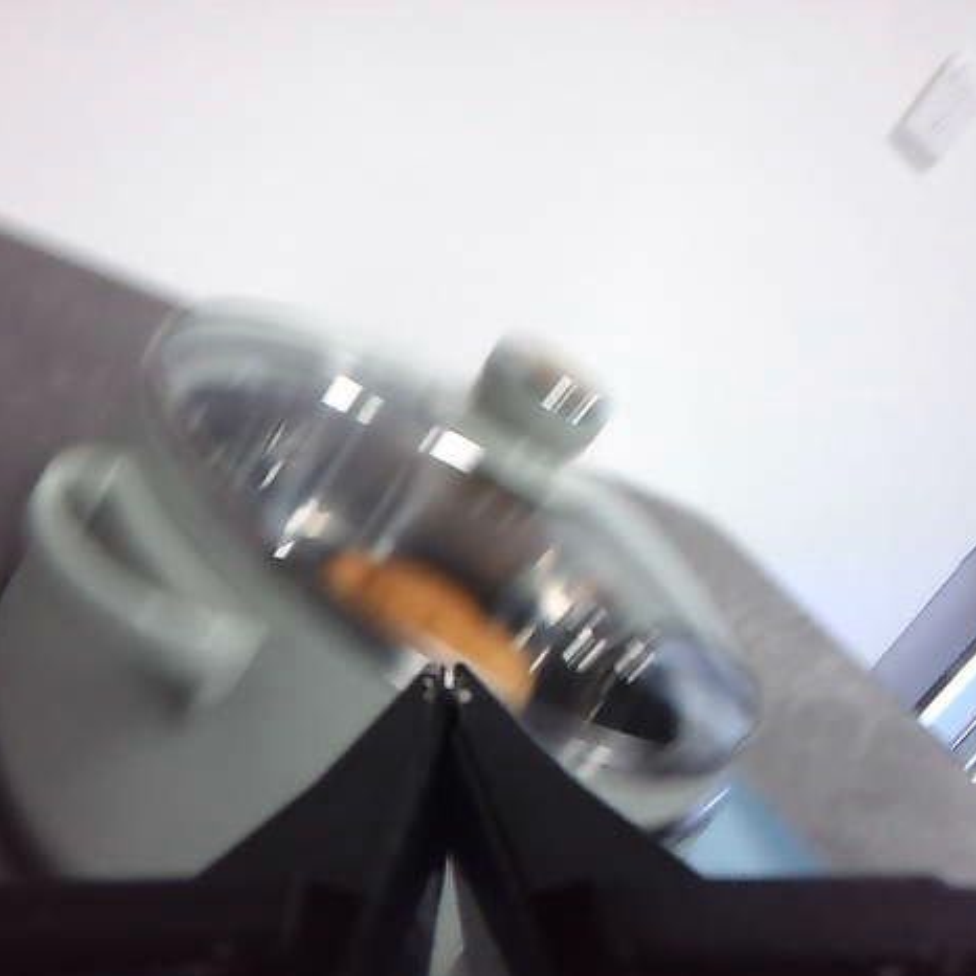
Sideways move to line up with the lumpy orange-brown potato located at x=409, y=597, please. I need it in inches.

Left by 0.5 inches.

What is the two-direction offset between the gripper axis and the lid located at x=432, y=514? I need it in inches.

Left by 0.2 inches, then down by 2.6 inches.

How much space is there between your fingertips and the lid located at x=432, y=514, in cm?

25.1 centimeters.

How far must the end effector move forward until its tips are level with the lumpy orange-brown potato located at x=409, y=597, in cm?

19.5 centimeters.

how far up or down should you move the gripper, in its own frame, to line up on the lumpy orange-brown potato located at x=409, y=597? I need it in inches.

Down by 3.2 inches.

